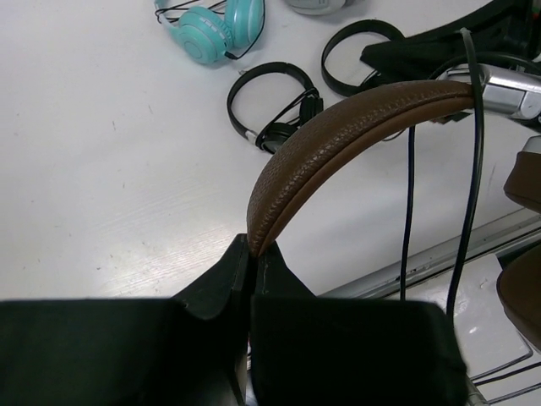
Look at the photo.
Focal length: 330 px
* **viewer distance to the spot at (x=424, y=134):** 22.2 in
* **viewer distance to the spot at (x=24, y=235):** 19.7 in
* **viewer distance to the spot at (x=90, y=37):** 22.1 in
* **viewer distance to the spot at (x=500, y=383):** 19.6 in
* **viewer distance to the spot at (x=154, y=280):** 19.7 in
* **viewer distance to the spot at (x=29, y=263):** 19.4 in
